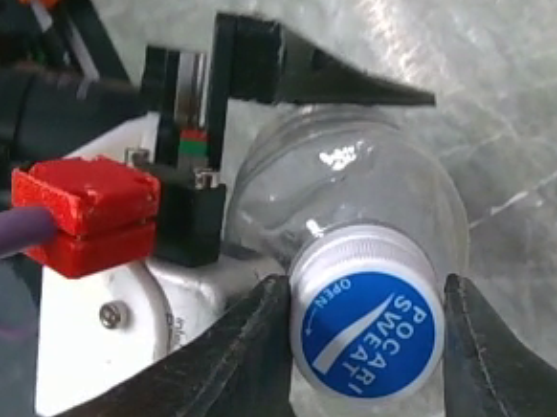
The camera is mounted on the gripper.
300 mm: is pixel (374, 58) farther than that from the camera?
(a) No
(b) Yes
(b) Yes
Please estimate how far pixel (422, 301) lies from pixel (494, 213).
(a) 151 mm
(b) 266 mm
(b) 266 mm
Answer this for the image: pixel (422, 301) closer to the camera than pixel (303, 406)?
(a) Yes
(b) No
(a) Yes
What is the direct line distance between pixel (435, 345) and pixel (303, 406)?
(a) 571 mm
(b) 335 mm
(b) 335 mm
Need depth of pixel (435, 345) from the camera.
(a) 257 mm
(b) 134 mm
(b) 134 mm
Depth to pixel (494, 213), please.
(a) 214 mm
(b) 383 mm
(b) 383 mm
